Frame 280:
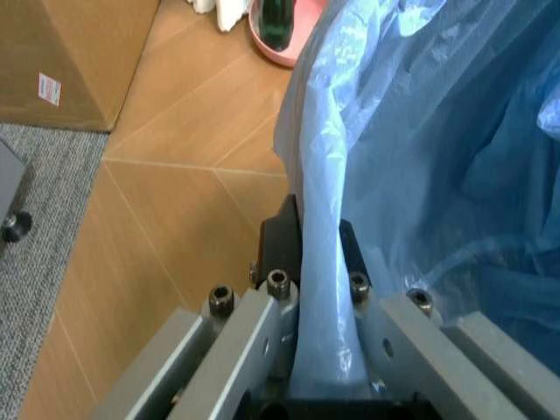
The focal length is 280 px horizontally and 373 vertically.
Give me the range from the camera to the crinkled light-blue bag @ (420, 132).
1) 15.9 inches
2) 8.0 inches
2
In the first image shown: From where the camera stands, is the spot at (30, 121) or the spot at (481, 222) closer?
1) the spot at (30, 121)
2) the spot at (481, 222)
2
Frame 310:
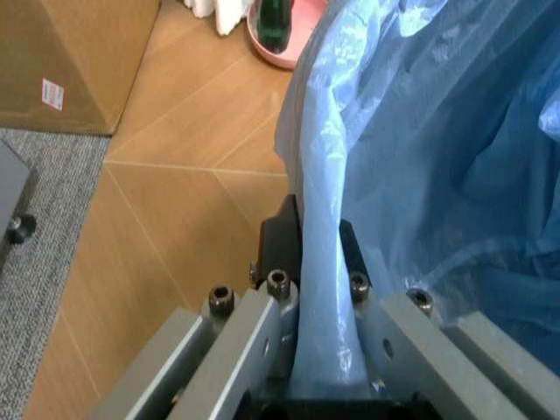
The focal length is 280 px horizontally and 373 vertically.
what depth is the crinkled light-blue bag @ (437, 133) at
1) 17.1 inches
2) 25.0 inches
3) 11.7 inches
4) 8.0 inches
4
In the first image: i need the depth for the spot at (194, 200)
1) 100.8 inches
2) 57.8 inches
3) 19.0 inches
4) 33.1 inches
3
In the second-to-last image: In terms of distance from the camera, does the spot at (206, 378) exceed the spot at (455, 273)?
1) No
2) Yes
1
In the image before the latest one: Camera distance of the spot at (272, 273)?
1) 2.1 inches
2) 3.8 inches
2
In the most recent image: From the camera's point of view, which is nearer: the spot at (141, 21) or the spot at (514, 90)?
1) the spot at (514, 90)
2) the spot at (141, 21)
1
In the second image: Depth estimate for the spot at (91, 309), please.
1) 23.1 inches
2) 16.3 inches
2
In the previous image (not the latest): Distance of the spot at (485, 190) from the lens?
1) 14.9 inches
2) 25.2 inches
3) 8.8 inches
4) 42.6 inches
3
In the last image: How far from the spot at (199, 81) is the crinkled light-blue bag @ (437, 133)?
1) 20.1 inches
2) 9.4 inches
1
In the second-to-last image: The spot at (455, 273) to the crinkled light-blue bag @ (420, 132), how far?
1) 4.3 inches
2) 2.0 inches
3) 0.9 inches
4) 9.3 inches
1
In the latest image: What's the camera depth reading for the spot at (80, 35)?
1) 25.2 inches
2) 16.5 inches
2
